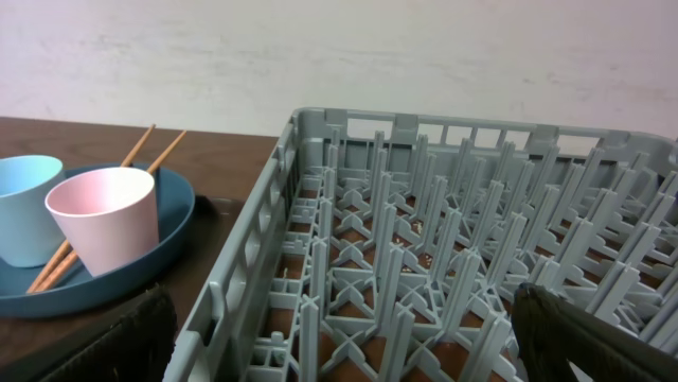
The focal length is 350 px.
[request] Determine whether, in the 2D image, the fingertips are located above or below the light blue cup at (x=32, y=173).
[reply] below
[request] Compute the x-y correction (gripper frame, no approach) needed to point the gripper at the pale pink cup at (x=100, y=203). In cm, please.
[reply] left: 21.1 cm / down: 6.6 cm
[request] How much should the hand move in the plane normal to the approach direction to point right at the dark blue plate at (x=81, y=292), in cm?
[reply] left: 18.7 cm / down: 10.1 cm
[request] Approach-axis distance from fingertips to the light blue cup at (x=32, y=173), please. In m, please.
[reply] 0.217 m
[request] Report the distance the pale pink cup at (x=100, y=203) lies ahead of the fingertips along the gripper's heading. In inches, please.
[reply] 7.7 in
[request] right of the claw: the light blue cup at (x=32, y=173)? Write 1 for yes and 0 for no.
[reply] 0
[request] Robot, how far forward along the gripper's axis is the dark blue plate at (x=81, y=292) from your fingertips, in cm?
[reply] 12.2 cm
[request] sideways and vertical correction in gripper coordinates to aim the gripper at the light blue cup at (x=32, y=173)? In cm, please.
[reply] left: 28.1 cm / down: 4.6 cm
